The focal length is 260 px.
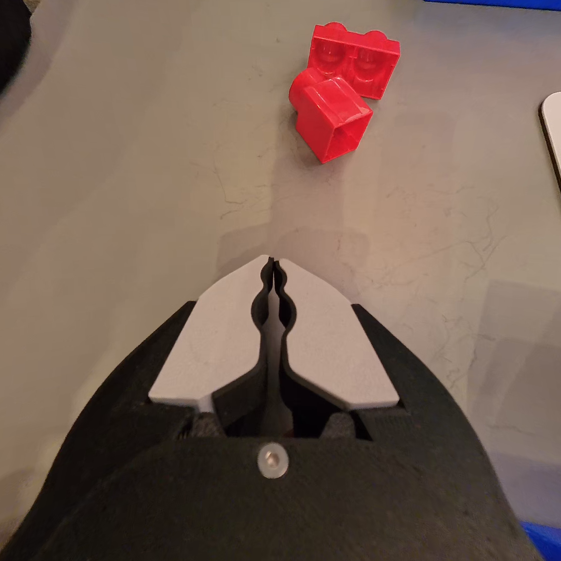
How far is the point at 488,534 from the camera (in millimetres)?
44

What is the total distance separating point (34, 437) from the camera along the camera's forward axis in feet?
0.41

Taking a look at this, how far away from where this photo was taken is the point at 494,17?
0.865 ft

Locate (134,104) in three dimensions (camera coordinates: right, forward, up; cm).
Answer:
(-11.1, 19.2, 13.3)

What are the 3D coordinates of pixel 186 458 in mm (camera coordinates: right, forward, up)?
(-18, 50, -34)

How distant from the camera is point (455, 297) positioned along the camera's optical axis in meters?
0.17

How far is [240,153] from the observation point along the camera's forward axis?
18.8 cm

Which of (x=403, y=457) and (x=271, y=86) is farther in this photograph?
(x=271, y=86)

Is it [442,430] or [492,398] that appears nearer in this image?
[442,430]

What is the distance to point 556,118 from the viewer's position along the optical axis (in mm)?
222

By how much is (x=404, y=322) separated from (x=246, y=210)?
4.79 inches

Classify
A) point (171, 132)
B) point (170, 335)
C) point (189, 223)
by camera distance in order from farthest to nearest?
point (171, 132) > point (189, 223) > point (170, 335)

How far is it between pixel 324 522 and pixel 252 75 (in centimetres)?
26.9

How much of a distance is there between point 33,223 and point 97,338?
0.286 ft

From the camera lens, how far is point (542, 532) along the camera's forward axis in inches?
4.76

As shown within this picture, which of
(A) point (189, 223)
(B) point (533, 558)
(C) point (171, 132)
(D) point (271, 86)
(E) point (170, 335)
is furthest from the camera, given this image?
(D) point (271, 86)

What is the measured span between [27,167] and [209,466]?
225 mm

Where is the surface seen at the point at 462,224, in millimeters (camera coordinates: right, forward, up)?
(126, 187, 39)

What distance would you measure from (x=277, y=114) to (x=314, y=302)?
17.3cm

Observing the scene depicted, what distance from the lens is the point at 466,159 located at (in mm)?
205

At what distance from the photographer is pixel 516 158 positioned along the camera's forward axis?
0.687 feet

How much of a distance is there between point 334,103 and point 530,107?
191 mm
